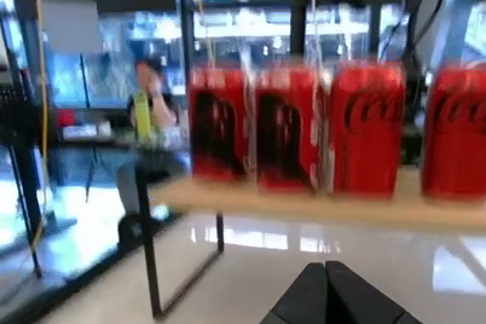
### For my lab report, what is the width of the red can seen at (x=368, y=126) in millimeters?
63 millimetres

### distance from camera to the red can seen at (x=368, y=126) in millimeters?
339 millimetres

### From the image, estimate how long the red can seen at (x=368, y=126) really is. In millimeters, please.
117 millimetres

